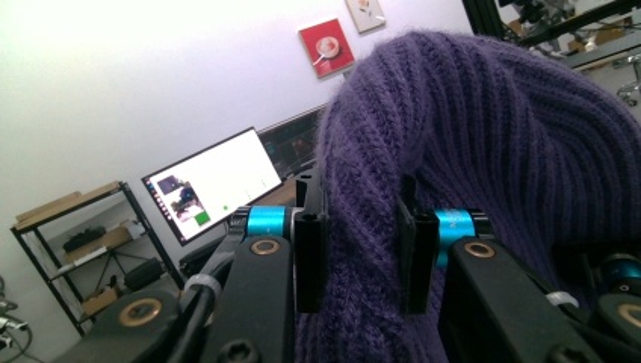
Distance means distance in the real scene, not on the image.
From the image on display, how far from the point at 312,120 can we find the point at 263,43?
63.66 inches

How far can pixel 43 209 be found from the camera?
7.703ft

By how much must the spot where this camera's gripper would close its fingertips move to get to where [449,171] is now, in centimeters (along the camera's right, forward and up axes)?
(4.3, 2.3, 1.0)

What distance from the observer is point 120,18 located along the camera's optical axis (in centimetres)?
274.4

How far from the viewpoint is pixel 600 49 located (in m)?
1.723

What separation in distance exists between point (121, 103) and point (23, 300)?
1.688 m

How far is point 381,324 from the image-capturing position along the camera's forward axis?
0.271ft

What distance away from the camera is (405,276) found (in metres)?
0.085

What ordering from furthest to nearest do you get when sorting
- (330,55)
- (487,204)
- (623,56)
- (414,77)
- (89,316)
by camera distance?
(330,55) > (89,316) > (623,56) > (487,204) > (414,77)

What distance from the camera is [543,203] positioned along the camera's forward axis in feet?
0.456

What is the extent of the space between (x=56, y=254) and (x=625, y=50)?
3916 millimetres

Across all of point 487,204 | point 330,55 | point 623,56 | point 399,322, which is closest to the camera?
point 399,322

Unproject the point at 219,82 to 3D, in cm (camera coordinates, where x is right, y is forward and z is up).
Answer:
(-92.3, 303.8, 90.8)

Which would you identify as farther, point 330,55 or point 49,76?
point 330,55

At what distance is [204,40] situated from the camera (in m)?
2.991

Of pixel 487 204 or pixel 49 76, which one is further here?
pixel 49 76

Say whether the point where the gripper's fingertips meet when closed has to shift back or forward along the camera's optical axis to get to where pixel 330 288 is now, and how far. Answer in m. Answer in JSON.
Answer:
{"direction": "back", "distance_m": 0.026}

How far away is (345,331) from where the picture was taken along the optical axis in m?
0.083

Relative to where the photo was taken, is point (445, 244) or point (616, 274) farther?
point (616, 274)

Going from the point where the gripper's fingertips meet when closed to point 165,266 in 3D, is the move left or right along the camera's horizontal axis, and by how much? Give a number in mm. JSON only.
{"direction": "left", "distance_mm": 1277}

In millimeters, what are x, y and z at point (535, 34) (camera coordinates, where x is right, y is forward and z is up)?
(778, 1165, 525)

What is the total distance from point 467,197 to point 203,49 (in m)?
3.292

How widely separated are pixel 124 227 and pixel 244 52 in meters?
1.879

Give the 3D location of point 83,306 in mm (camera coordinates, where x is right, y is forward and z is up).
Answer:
(-1764, 2431, -946)

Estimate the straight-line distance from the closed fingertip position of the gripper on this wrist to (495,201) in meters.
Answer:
0.073

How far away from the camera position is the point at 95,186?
2.674 metres

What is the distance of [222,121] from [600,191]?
10.279 feet
